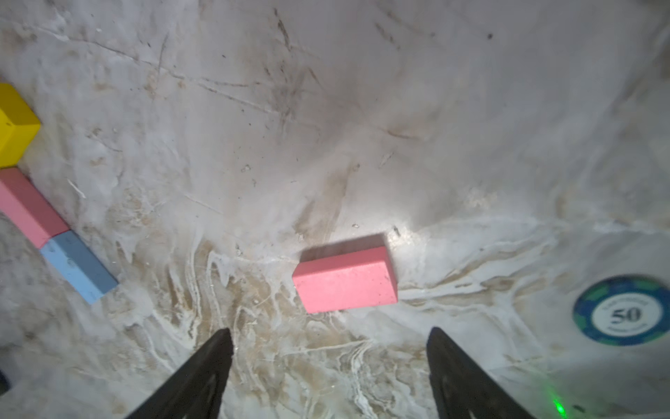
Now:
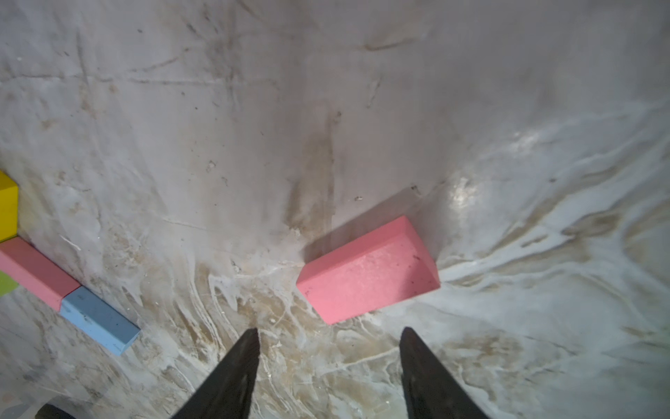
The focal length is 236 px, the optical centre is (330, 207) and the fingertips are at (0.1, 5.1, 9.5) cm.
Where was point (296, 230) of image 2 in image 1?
[300, 235]
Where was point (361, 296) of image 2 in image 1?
[340, 297]
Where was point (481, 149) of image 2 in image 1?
[443, 218]
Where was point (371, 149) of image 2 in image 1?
[373, 195]
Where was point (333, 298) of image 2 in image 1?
[318, 294]
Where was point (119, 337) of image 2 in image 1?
[98, 287]
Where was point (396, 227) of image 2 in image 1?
[378, 253]
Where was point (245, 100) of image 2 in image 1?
[291, 133]
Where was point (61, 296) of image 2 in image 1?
[50, 236]
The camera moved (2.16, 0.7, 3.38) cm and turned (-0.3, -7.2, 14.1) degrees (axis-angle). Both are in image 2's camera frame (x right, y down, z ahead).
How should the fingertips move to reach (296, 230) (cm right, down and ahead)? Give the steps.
In image 1: (300, 235)
Lens distortion: small
Corrected for the turn = (300, 235) rotated by (0.3, 7.2, -14.1) degrees = (337, 236)
Disparity in x = 337 - 296 = 41 px
Pixels from centre = 337 - 330 = 7 px
Depth = (focal length * move right - pixels from centre * move ahead) / disparity = (236 * 2.16 - 7 * 3.38) / 41 = (509.76 - 23.66) / 41 = 486.1 / 41 = 11.9 cm
Right of the camera = (x - centre x) * depth / focal length = (296 - 330) * 11.9 / 236 = -1.7 cm
Down from the camera = (y - centre y) * depth / focal length = (230 - 207) * 11.9 / 236 = 1.2 cm
Offset = (right, down, depth) - fingertips = (-1.7, 1.2, 11.9) - (0.1, 5.1, 9.5) = (-1.8, -3.9, 2.4) cm
Between the fingers? no
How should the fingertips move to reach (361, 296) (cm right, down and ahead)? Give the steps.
In image 1: (340, 297)
Lens distortion: small, but non-square pixels can throw off triangulation
Depth by eye: about 10.7 cm
Right of the camera: about 1.4 cm
Down from the camera: about 3.8 cm
Offset = (right, down, depth) - fingertips = (1.4, 3.8, 10.7) - (0.1, 5.1, 9.5) = (1.3, -1.3, 1.2) cm
Between the fingers? no
